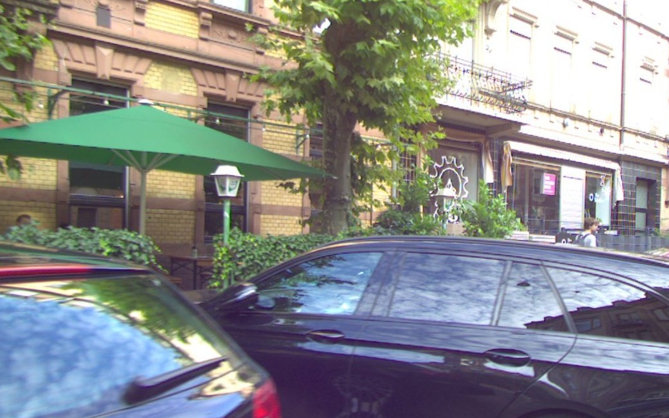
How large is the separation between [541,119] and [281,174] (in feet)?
33.4

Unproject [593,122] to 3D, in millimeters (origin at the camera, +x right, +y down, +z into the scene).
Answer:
(8221, -2650, 20013)

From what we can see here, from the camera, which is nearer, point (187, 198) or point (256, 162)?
point (256, 162)

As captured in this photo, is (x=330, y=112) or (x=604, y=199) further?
(x=604, y=199)

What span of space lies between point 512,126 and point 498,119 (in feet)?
1.75

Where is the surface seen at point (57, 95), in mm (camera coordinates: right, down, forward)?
(-4282, -1675, 10481)

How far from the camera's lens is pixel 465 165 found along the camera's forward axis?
17.1 metres

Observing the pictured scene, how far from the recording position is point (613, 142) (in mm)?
20693

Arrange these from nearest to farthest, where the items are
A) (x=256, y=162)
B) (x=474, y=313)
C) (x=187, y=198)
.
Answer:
(x=474, y=313)
(x=256, y=162)
(x=187, y=198)

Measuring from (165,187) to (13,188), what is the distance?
243cm

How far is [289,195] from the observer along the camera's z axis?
1338 centimetres

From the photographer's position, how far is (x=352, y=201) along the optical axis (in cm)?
1175

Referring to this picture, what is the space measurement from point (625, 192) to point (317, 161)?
13.7 m

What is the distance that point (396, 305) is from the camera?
3437 millimetres

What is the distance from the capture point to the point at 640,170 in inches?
846

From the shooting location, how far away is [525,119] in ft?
53.0

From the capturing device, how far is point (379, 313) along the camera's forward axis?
3.49m

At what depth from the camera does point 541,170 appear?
69.8 feet

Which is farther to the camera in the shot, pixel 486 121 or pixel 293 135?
pixel 486 121

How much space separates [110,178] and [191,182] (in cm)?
332

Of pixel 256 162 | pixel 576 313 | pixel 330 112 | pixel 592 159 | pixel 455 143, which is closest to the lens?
pixel 576 313

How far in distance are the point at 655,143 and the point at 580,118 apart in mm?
4679

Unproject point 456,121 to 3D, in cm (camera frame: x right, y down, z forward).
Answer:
(308, -211, 1617)
